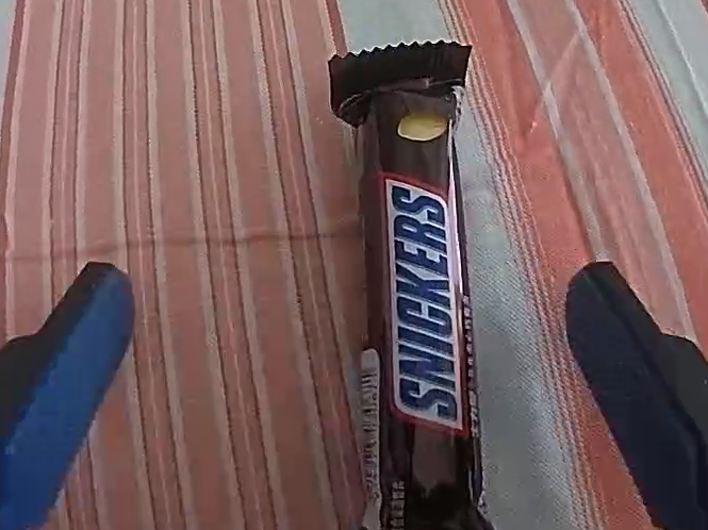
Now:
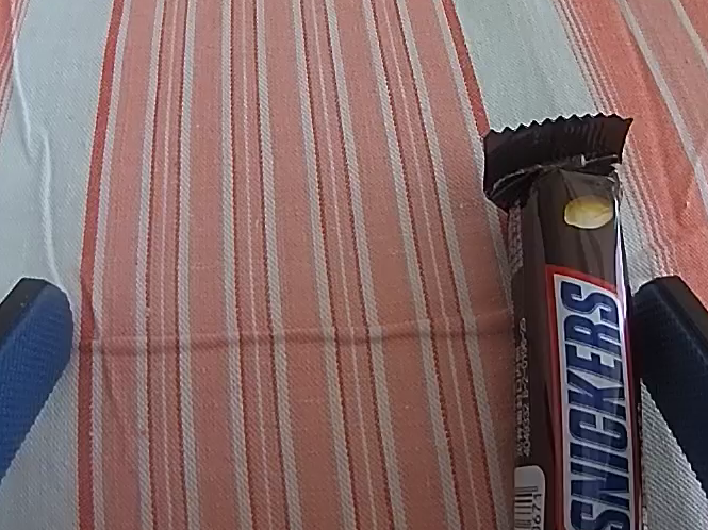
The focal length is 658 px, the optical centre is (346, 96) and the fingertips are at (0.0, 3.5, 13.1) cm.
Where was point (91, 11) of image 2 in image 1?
out of view
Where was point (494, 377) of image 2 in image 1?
[345, 272]
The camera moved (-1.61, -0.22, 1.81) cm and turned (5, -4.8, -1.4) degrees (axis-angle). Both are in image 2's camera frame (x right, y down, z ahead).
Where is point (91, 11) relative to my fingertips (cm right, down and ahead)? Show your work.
In image 1: out of view, so can't triangulate
Depth ≈ 15.4 cm
Right of the camera ≈ -6.4 cm
Down from the camera ≈ -2.1 cm
Offset = (right, down, depth) − fingertips = (-6.4, -2.1, 15.4) − (0.0, 3.5, 13.1) = (-6.4, -5.6, 2.3) cm
If I closed now, would that point be between the fingertips? no
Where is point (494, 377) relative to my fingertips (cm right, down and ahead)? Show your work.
In image 1: (345, 272)
Lens distortion: too large to triangulate
Depth ≈ 10.4 cm
Right of the camera ≈ 2.6 cm
Down from the camera ≈ 4.8 cm
Offset = (right, down, depth) − fingertips = (2.6, 4.8, 10.4) − (0.0, 3.5, 13.1) = (2.6, 1.3, -2.7) cm
If I closed now, would that point be between the fingertips? maybe
